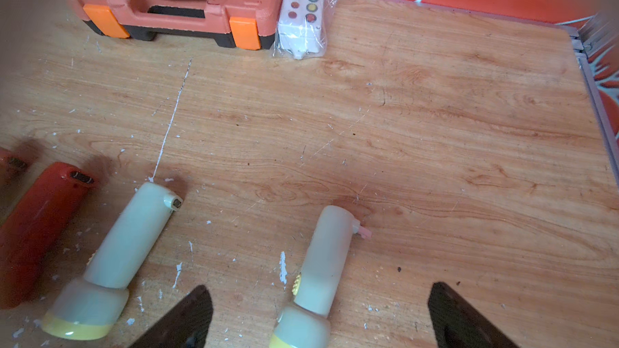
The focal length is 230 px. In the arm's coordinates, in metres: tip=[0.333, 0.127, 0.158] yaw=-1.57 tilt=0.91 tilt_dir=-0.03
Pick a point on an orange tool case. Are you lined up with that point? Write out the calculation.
Orange tool case: at (233, 13)
Going straight down, the gripper lands at: (317, 288)
Error right in the picture ~ -0.113 m
Error up in the picture ~ 0.297 m
Picture right, in the arm's axes = (cos(yaw), sin(yaw)) = (cos(-1.57), sin(-1.57)) = (0.001, -1.000)
Picture up, in the arm's axes = (-sin(yaw), cos(yaw)) = (1.000, 0.001)
Move = error right * picture right + error up * picture up = -0.113 * (0.001, -1.000) + 0.297 * (1.000, 0.001) = (0.297, 0.113) m
Target = tip + move = (0.333, 0.127) + (0.297, 0.113) = (0.630, 0.240) m
Length of the move = sqrt(0.297**2 + 0.113**2) = 0.318 m
Lined up (within 0.02 m)? 0.318 >= 0.02, so no
